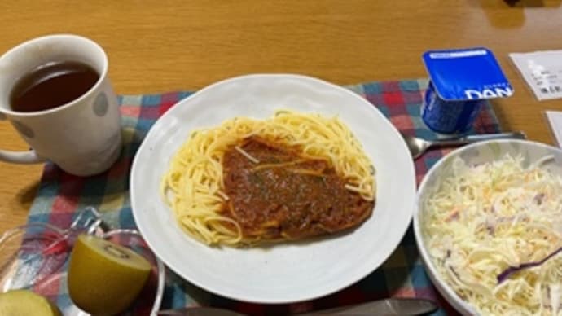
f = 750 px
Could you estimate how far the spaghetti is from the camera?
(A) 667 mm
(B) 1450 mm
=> (A)
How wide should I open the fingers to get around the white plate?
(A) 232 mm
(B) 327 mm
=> (A)
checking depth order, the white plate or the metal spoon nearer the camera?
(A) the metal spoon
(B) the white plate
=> (B)
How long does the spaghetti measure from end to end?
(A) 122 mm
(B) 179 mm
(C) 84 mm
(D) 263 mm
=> (B)
